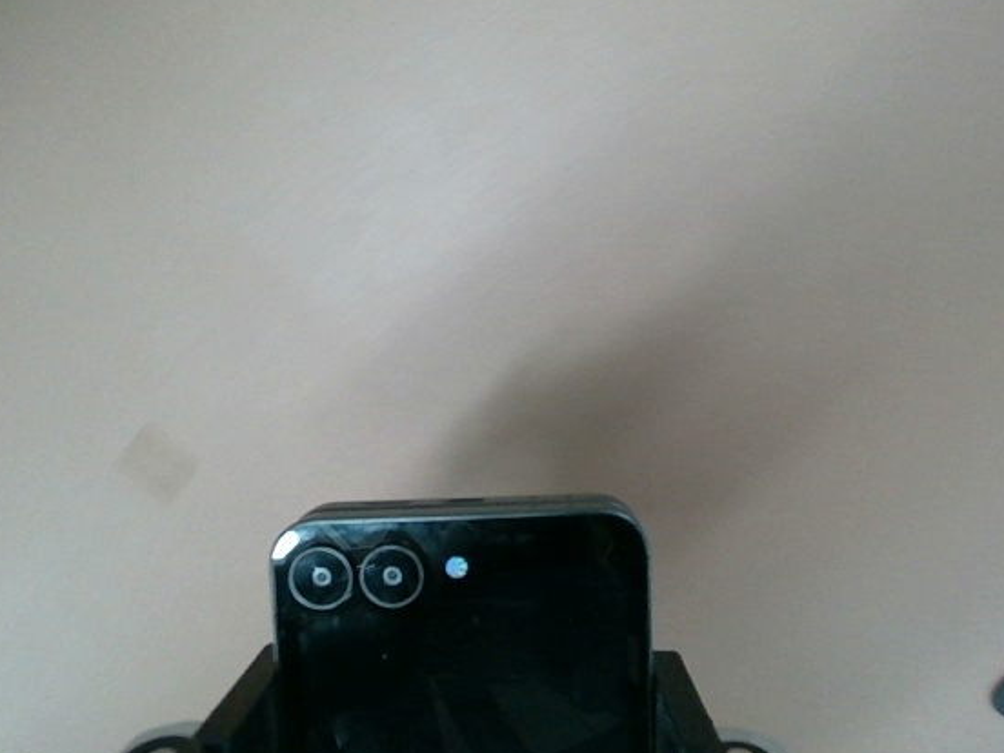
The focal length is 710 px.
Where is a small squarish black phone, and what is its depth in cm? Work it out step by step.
Position in the image: (464, 650)
Opposite edges: (279, 673), (650, 665)
Apparent size = sqrt((650 - 279)^2 + (673 - 665)^2) = 371 px
Real size: about 6.9 cm
Distance from the camera = focal length * real size / apparent size = 710 * 6.9 / 371 = 13.2 cm
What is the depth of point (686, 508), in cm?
31.9
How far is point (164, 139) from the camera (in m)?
0.281
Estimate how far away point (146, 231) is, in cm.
28.9
